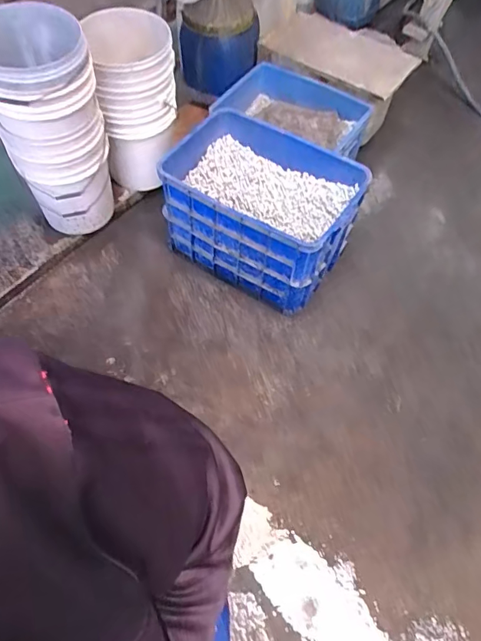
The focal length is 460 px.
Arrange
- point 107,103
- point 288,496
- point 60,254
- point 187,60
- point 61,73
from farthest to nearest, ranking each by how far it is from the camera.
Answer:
point 187,60
point 60,254
point 107,103
point 288,496
point 61,73

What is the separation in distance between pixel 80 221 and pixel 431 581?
1.56 m

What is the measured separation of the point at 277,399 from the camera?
1506 millimetres

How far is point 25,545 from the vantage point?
0.438 feet

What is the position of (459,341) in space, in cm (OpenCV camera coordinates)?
(75.8, 7.4, 161.6)

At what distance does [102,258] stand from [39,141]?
49.1 cm

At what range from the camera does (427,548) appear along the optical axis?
1.26 meters

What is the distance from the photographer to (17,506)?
0.437ft

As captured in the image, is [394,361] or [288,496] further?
[394,361]

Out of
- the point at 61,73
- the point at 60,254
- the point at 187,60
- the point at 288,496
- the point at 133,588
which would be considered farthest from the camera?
the point at 187,60

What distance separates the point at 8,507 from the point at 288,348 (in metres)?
1.50

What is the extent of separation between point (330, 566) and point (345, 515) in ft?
0.47

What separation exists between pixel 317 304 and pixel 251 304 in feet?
0.78

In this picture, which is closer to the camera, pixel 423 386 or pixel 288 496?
pixel 288 496

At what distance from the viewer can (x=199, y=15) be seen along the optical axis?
1.91m

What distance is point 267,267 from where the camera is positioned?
154.4 centimetres

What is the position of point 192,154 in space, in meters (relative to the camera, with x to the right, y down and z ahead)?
(-0.175, -0.600, 1.679)

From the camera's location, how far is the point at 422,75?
6.664ft

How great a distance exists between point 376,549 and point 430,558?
0.474 feet

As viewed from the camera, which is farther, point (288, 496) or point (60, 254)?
point (60, 254)

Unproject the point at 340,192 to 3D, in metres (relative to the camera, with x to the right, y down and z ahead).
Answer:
(0.347, -0.443, 1.626)

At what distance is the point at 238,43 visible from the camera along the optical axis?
2.06 metres

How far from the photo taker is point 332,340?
5.292 ft
